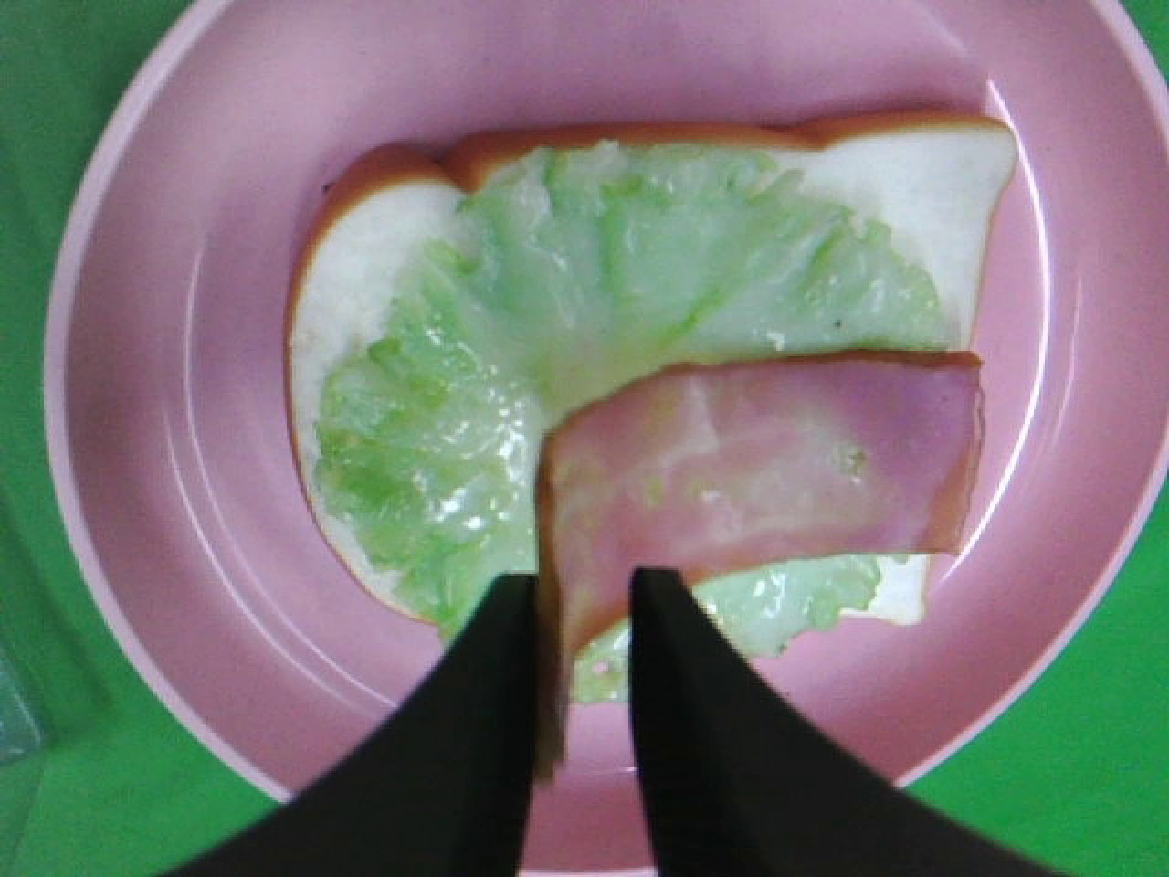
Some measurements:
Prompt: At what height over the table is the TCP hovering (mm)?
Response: The drop is 76 millimetres.

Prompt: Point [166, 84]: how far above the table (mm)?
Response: Its height is 29 millimetres.

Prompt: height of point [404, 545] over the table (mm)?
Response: Its height is 25 millimetres.

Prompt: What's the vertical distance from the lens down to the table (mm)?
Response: It's 175 millimetres up.

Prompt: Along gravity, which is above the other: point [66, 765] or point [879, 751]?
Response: It's point [879, 751].

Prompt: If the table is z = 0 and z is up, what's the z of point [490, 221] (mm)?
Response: Its height is 25 millimetres.

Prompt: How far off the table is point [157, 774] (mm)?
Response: It's 0 millimetres up.

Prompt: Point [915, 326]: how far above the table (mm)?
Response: It's 31 millimetres up.

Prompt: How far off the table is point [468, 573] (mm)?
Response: It's 26 millimetres up.

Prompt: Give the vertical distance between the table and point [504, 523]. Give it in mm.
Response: Its height is 26 millimetres.

